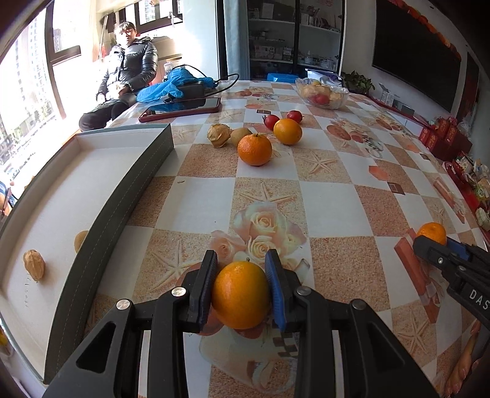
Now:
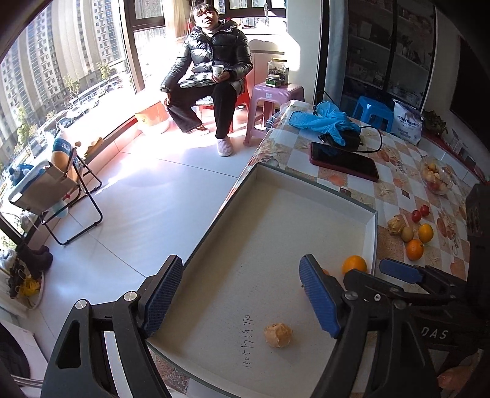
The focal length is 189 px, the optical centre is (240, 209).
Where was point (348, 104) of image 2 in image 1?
hidden
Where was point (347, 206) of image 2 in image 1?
[142, 135]
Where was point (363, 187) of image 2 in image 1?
[192, 121]
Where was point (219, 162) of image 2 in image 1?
hidden
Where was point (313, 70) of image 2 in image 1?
[214, 61]
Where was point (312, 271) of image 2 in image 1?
on the gripper
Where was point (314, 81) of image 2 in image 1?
[217, 72]
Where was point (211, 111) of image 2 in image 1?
hidden
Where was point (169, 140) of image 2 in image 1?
hidden
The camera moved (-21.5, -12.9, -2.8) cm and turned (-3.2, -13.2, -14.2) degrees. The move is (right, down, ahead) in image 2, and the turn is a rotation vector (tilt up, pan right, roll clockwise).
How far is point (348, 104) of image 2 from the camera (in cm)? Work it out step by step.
Same point in image 1: hidden, so can't triangulate
Depth by eye ≈ 136.1 cm
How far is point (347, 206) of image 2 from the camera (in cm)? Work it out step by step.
Same point in image 1: (142, 135)
Lens distortion: too large to triangulate
Depth by eye ≈ 25.5 cm
